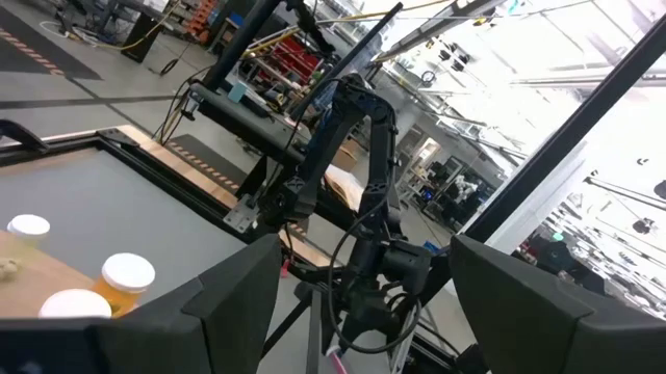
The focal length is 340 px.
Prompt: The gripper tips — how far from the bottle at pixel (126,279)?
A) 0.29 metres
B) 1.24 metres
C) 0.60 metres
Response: A)

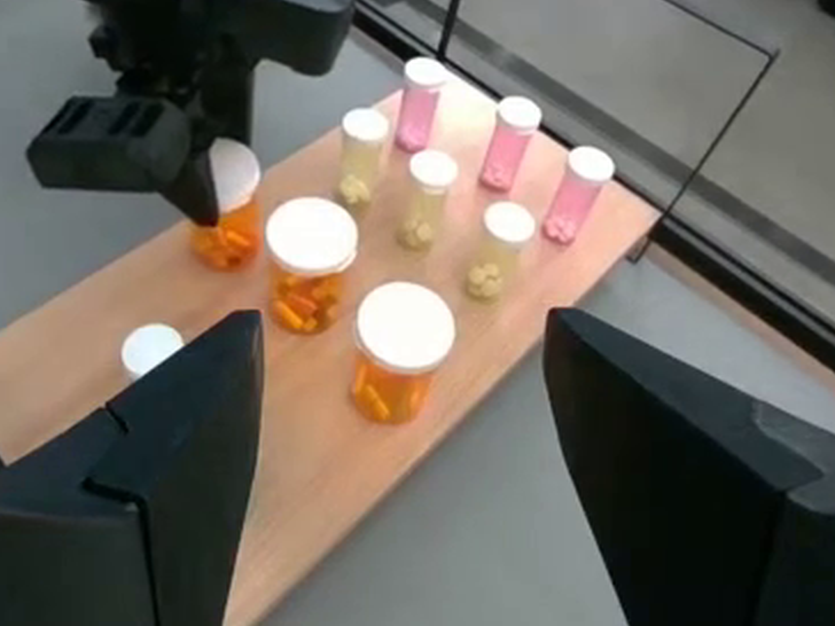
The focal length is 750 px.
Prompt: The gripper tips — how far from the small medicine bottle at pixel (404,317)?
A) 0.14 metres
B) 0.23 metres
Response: B)

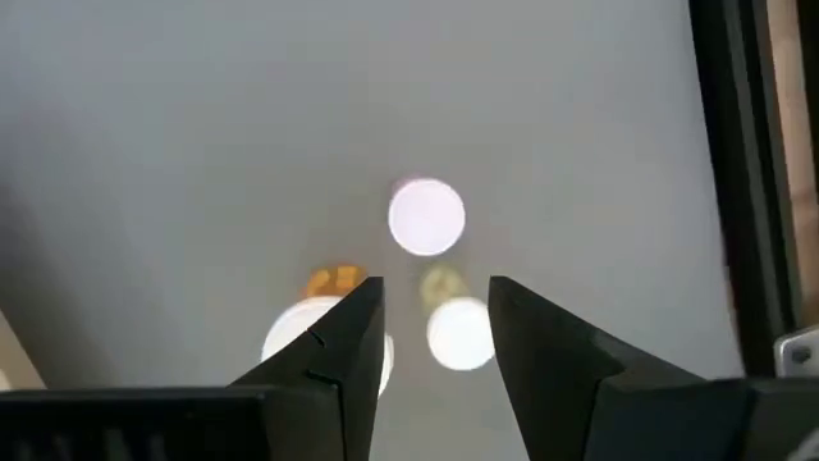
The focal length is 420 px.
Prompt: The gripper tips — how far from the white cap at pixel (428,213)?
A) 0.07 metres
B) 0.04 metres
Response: B)

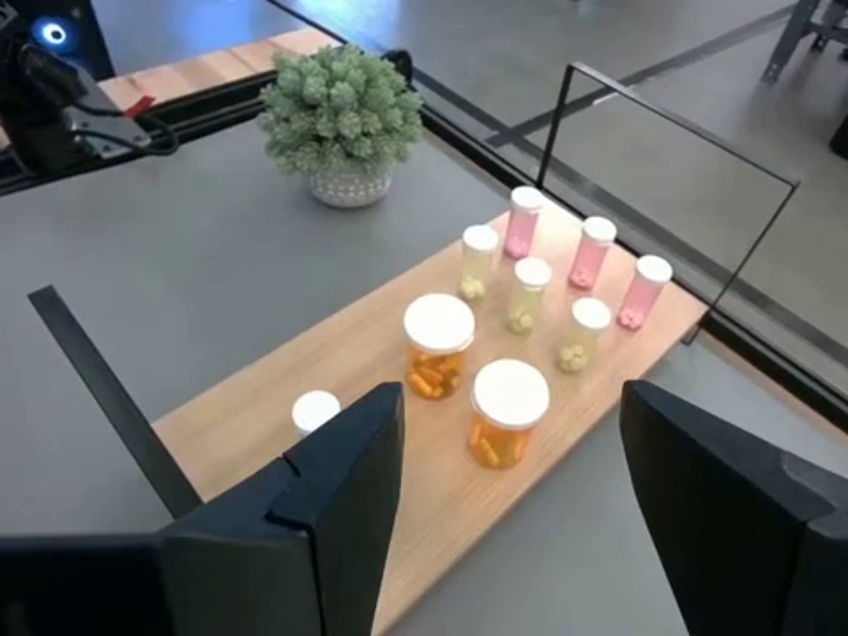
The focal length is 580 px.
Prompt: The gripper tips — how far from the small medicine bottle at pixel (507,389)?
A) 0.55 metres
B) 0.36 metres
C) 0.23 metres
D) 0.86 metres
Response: C)

